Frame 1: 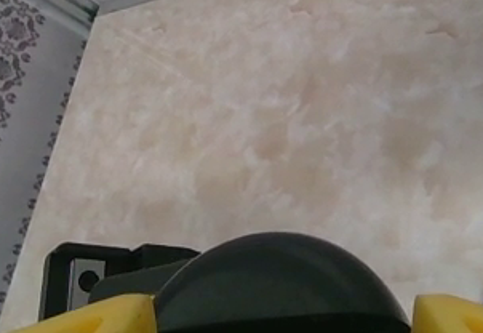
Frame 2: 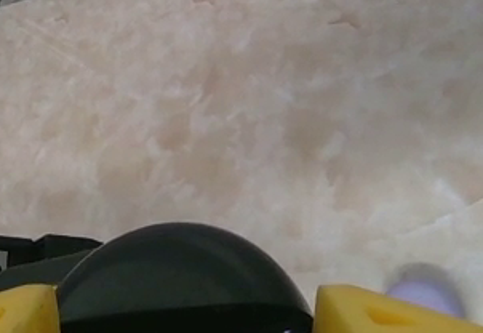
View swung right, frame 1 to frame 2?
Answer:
Yes
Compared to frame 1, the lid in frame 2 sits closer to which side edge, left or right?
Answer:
Left
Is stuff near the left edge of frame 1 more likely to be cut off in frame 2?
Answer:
Yes
